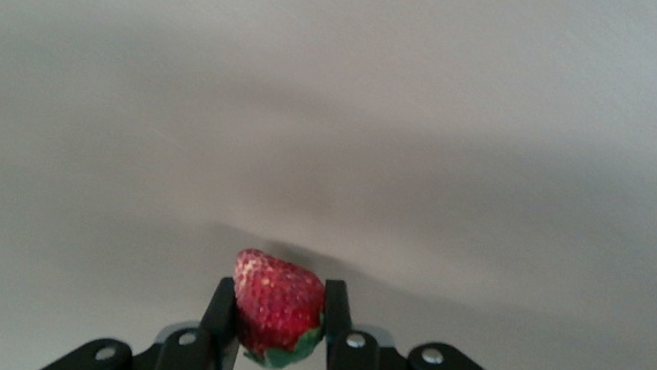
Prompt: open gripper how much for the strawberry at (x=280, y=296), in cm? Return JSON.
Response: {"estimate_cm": 2.6}

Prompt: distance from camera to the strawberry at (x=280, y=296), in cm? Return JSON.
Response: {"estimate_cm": 13.6}

